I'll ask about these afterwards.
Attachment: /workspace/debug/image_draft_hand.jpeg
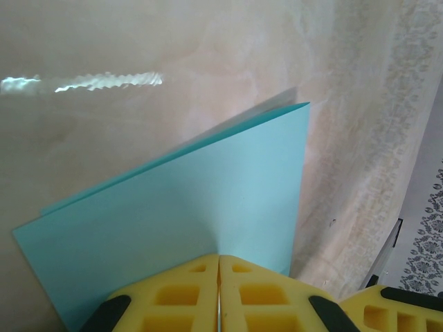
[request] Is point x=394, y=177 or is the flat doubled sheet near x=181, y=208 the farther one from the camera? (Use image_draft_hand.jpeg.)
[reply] point x=394, y=177
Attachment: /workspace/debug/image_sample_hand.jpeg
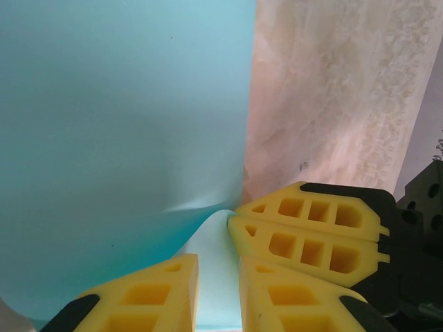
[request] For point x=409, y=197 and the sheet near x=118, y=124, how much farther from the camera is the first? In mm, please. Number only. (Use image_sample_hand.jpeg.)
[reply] 40
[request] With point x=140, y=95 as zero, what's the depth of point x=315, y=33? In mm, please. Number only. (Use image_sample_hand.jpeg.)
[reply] 65
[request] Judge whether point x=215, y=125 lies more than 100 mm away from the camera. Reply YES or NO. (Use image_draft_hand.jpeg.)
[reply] NO
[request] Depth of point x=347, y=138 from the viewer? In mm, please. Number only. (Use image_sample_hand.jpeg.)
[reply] 234
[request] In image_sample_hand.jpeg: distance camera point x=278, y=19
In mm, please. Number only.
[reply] 120
